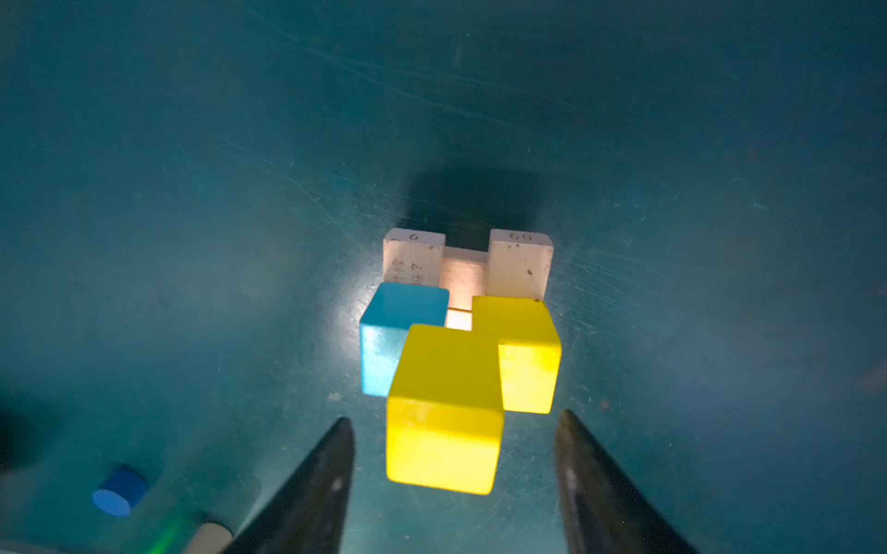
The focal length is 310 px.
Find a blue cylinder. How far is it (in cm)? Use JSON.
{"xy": [121, 491], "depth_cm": 24.0}
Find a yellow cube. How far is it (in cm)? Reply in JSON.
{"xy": [445, 397], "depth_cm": 7.9}
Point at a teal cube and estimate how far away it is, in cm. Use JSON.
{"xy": [402, 306], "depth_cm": 11.6}
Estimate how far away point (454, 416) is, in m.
0.078
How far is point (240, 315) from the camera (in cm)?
18.4
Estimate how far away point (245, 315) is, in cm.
18.4
